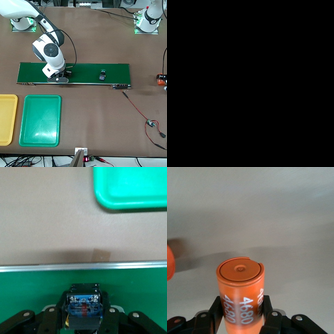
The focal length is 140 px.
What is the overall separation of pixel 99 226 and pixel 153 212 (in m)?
0.089

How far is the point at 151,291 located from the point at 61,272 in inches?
4.32

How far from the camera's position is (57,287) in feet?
0.538

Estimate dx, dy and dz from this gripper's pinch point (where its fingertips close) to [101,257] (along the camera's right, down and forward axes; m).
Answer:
(0.026, -0.048, 0.062)

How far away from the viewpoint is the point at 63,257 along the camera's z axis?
0.233 meters

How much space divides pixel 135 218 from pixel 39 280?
0.551 feet

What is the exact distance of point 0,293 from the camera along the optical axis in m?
0.173

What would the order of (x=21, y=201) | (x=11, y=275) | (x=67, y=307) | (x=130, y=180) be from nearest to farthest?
(x=67, y=307)
(x=11, y=275)
(x=130, y=180)
(x=21, y=201)

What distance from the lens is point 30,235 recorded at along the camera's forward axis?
0.234m

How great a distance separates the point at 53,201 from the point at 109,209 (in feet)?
0.298

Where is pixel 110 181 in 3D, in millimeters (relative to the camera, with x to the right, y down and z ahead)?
(43, -108, 207)

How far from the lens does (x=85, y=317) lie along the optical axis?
0.423ft

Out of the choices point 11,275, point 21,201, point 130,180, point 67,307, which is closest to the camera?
point 67,307

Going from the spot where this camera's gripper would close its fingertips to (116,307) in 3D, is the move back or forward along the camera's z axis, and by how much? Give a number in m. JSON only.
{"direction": "back", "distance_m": 0.018}

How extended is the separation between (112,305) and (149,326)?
0.233 feet

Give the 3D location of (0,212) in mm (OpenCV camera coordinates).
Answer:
(-136, -63, 234)

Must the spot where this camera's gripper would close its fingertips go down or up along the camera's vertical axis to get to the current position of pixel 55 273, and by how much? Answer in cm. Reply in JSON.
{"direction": "up", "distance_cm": 3.4}

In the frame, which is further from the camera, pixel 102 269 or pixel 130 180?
pixel 130 180

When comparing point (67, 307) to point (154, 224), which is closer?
point (67, 307)

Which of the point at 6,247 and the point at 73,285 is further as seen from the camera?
the point at 6,247

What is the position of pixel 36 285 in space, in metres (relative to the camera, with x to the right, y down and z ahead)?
(-0.056, 0.042, 0.166)

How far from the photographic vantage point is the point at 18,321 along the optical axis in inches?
4.08

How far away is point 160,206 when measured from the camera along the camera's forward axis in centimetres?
18.4

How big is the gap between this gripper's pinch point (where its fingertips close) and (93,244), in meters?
0.094

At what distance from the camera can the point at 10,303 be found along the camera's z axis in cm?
17.4

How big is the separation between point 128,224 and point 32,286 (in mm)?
166

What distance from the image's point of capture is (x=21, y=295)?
0.560 feet
